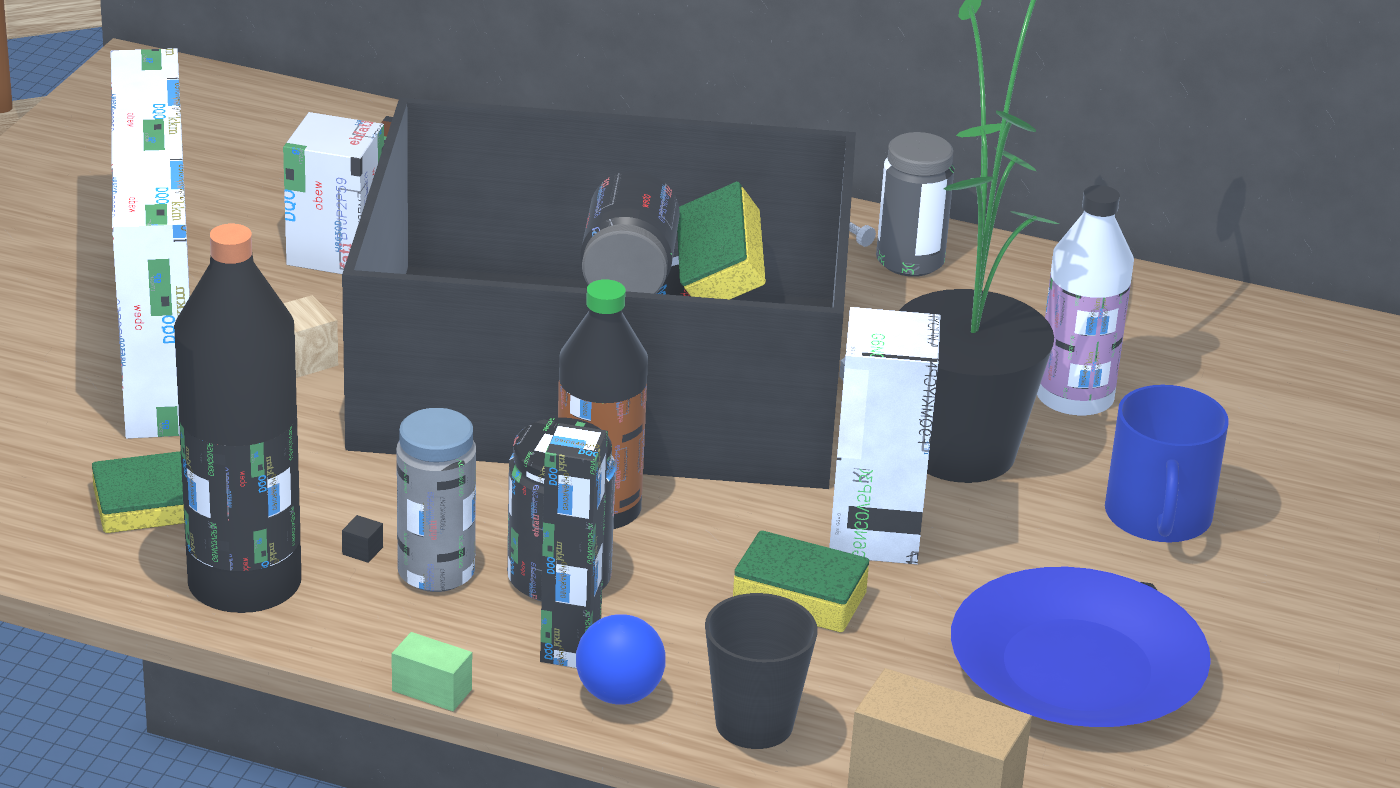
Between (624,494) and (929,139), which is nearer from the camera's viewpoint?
(624,494)

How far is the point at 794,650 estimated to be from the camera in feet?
7.692

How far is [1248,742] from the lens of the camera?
7.766 ft

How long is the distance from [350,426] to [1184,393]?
682 mm

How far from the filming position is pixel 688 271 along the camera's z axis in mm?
2709

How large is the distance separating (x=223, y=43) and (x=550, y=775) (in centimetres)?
90.8

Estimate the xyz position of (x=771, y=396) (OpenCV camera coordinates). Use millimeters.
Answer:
(58, 2, 2570)

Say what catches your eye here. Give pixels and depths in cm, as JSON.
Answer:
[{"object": "block", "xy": [432, 671], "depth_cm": 234.2}]

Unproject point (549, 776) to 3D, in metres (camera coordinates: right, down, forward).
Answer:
(-0.167, 0.425, 3.539)

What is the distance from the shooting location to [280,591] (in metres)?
2.447

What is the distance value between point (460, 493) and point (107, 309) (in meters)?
0.521

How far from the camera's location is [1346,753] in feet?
7.748

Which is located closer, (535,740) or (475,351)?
(535,740)

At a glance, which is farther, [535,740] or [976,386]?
[976,386]

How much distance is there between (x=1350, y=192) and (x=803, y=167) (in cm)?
49.2

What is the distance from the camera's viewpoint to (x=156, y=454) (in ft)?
8.428

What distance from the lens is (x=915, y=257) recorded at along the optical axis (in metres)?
2.884

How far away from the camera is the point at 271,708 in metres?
3.633
